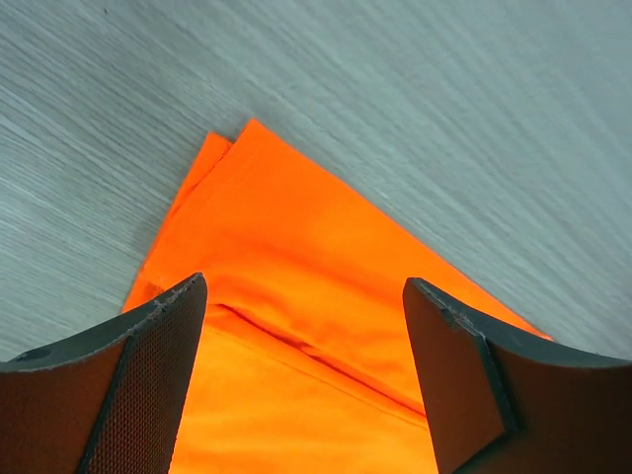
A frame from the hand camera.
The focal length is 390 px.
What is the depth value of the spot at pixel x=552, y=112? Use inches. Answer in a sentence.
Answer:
The spot at pixel x=552, y=112 lies at roughly 12.2 inches from the camera.
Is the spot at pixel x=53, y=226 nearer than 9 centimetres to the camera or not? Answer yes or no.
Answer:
No.
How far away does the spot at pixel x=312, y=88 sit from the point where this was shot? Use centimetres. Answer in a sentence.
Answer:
In camera coordinates, the spot at pixel x=312, y=88 has a depth of 24.1 centimetres.
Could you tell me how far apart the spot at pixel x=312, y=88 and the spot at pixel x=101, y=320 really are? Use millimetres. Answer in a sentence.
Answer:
In the real scene, the spot at pixel x=312, y=88 and the spot at pixel x=101, y=320 are separated by 186 millimetres, point to point.
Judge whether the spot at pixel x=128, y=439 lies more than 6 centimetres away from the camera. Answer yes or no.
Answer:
Yes.
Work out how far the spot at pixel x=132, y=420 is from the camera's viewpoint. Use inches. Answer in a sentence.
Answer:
The distance between the lens and the spot at pixel x=132, y=420 is 3.4 inches.
